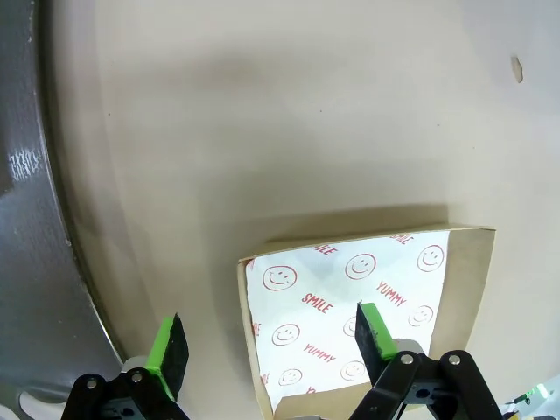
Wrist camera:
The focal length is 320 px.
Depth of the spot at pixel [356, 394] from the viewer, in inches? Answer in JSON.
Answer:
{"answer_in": 8.0}
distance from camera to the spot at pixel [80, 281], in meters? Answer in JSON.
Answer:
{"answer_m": 0.164}
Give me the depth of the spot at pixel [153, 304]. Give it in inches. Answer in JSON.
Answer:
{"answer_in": 7.0}
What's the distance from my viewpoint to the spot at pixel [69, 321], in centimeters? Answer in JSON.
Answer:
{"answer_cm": 17.7}
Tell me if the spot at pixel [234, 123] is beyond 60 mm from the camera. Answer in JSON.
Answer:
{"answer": true}
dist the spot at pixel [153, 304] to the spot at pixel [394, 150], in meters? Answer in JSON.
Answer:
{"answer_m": 0.164}
